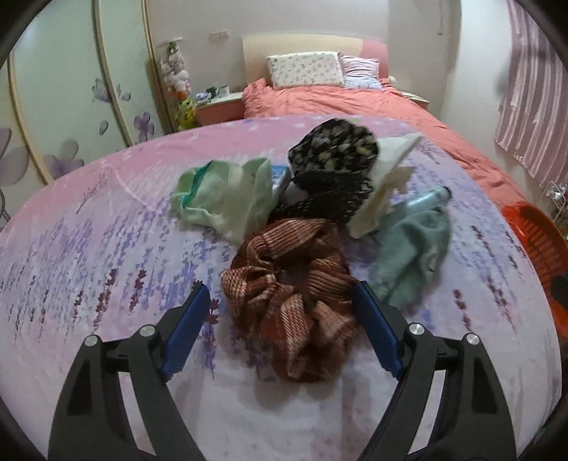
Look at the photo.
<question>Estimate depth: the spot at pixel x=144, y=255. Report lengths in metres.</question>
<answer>roughly 0.173 m</answer>
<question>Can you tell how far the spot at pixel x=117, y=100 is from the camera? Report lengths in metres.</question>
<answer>roughly 0.974 m</answer>
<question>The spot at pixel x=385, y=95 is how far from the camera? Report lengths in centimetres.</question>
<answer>roughly 150.9 cm</answer>
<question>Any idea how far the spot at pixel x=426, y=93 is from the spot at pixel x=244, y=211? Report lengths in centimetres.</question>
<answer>roughly 318.5 cm</answer>
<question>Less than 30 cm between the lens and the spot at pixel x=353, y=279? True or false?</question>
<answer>true</answer>
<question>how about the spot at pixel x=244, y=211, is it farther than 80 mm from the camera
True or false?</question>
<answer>true</answer>
